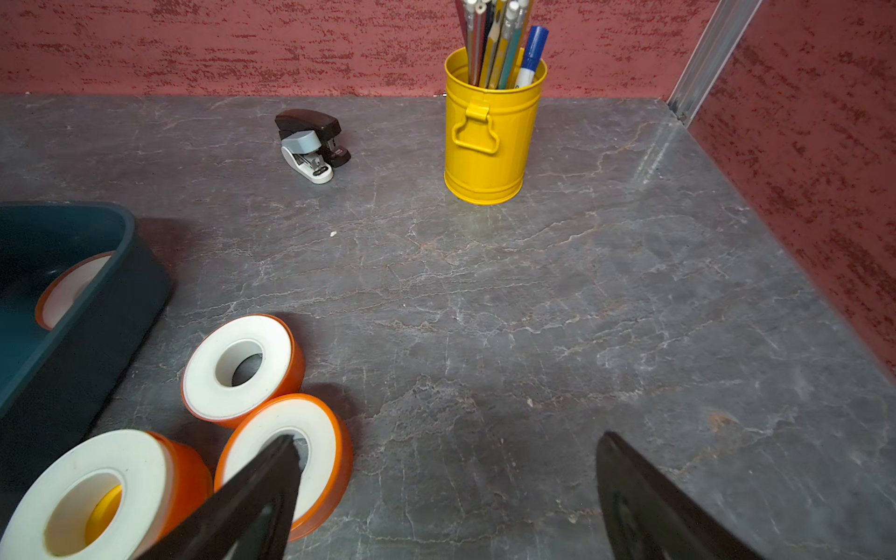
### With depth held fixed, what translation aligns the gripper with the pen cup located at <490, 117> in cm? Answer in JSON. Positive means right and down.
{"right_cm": 4, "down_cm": -8}

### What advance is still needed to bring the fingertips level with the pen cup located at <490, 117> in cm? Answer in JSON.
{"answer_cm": 23}

